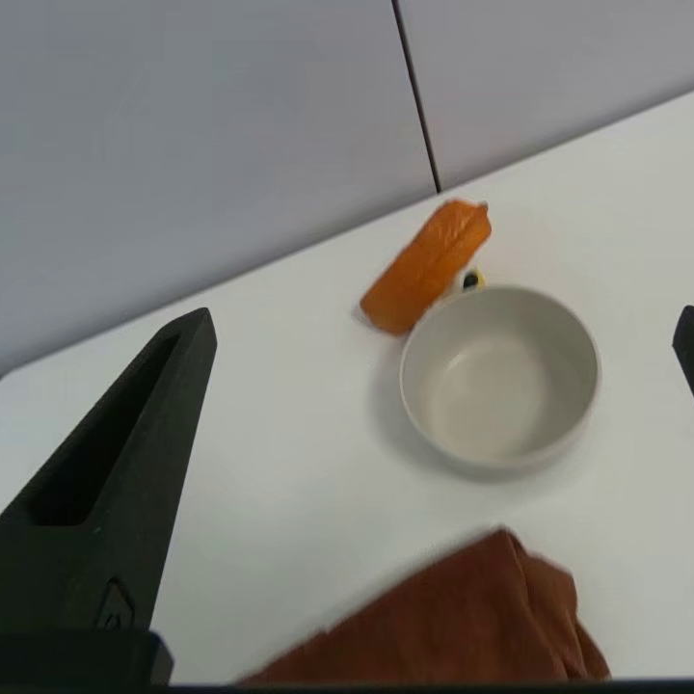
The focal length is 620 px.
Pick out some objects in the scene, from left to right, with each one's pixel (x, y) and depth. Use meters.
orange bread roll: [422, 273], 0.411 m
brown cloth: [489, 609], 0.309 m
white bowl: [498, 378], 0.408 m

